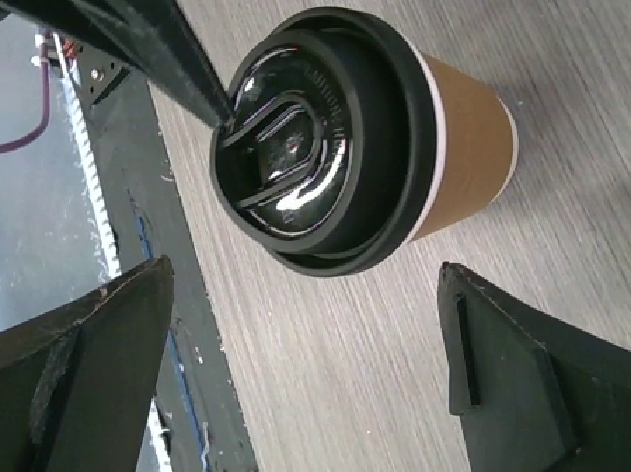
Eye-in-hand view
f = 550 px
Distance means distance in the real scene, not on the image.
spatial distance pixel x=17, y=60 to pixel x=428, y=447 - 56.8 centimeters
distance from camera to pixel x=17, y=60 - 58.1 centimeters
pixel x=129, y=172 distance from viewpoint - 44.5 centimeters
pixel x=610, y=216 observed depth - 21.3 centimeters
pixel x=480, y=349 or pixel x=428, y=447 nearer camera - pixel x=480, y=349
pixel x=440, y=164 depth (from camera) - 15.9 centimeters
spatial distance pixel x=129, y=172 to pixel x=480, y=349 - 38.8 centimeters
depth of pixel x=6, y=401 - 7.0 centimeters
